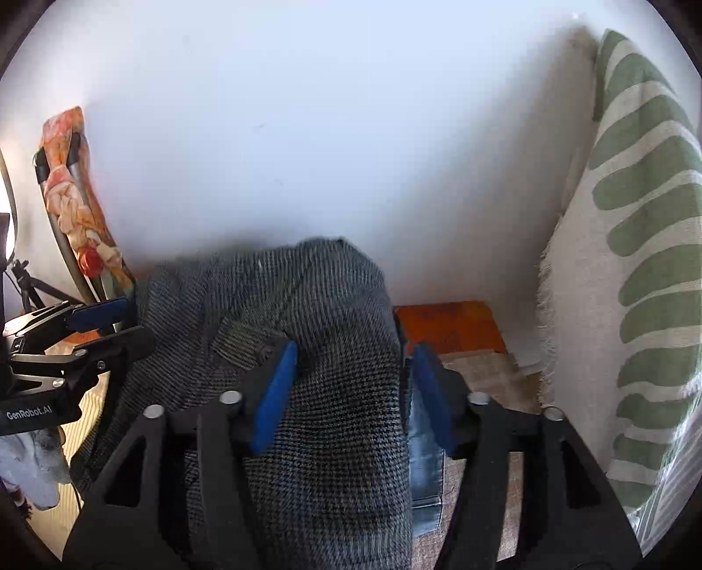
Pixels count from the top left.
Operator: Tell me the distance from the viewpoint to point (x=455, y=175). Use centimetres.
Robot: 22.1cm.
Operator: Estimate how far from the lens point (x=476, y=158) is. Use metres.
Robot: 0.208m.
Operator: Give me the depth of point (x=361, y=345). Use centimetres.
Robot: 12.8cm.
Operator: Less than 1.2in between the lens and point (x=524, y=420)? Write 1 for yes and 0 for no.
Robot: 0
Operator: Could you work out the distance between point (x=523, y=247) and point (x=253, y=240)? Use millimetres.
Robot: 305mm.
